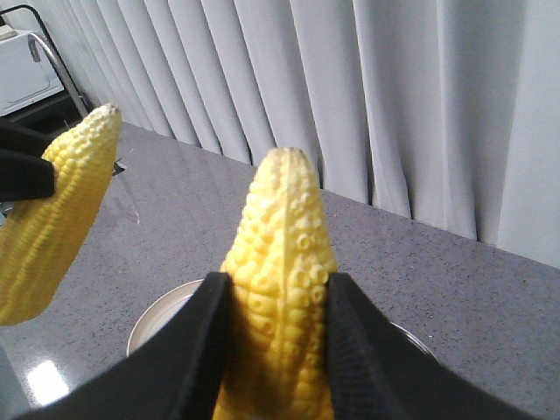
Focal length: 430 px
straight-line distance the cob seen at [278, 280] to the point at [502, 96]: 541mm
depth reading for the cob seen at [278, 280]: 108mm
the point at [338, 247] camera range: 764mm
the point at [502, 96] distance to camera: 547mm
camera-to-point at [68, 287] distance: 864mm
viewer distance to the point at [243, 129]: 1084mm
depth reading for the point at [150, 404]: 60mm
